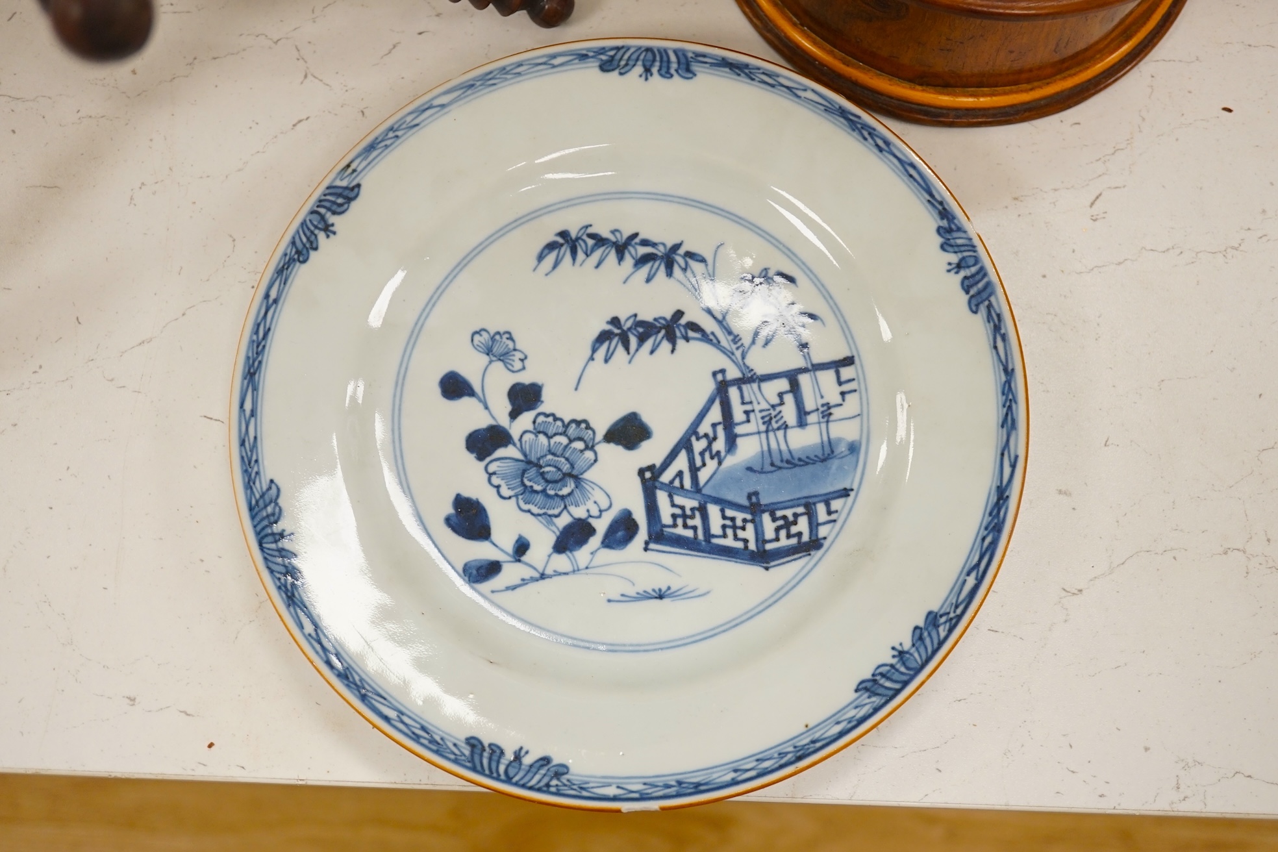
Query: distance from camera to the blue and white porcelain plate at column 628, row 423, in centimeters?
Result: 34.2
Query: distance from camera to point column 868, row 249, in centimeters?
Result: 33.6
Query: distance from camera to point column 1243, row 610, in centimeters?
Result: 34.7
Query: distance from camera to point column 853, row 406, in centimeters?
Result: 33.8
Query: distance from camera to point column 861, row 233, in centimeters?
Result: 33.5
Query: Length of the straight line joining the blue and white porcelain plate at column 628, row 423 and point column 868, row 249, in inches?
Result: 3.5
